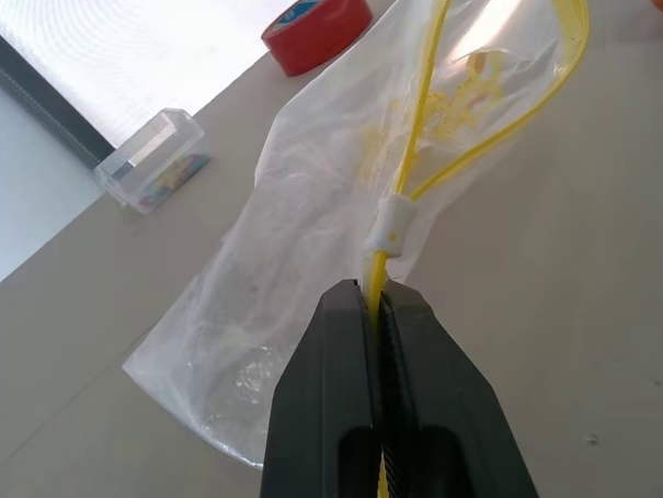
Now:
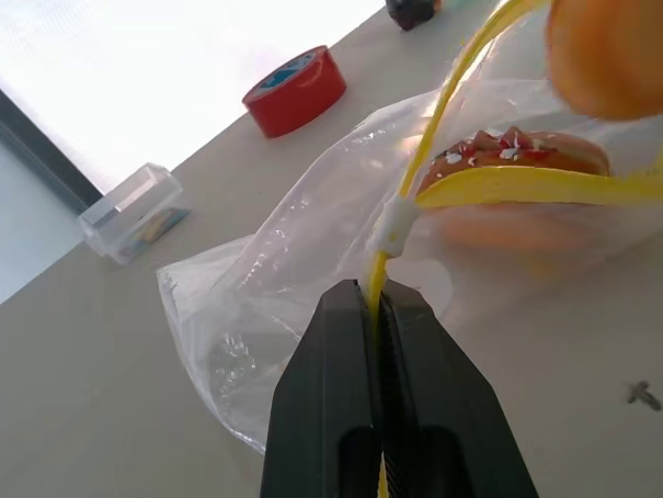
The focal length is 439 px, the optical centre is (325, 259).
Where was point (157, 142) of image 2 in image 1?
[169, 92]
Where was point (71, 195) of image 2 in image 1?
[81, 149]
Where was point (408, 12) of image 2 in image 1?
out of view
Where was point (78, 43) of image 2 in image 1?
out of view
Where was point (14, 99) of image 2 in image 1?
[20, 49]
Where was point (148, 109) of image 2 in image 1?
[158, 56]
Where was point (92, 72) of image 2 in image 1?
[98, 18]
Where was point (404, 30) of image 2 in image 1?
out of view
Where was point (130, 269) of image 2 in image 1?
[154, 218]
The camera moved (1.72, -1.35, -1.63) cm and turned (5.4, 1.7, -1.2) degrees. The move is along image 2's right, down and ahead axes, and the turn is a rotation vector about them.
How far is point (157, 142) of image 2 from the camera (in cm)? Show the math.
In image 1: (169, 92)
Lens distortion: small
Corrected for the turn = (169, 92) rotated by (-5.4, -1.7, 1.2) degrees = (162, 133)
Parallax in y = 133 − 142 = -9 px, too small to triangulate
Depth ≈ 85.8 cm
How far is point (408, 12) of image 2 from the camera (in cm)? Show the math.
In image 1: out of view, so can't triangulate
Depth ≈ 53.6 cm
